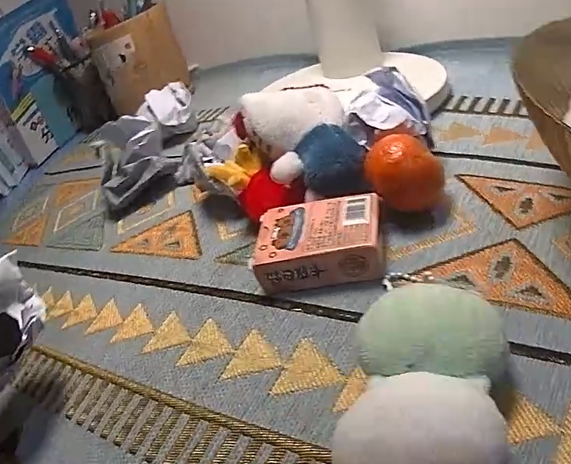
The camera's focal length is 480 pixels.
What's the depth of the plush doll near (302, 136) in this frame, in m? 0.245 m
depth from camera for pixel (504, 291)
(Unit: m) 0.178 m
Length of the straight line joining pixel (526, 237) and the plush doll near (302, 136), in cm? 12.1 cm
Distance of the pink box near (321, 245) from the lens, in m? 0.205 m
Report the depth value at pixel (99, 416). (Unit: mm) 200 mm
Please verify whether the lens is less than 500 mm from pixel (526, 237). yes
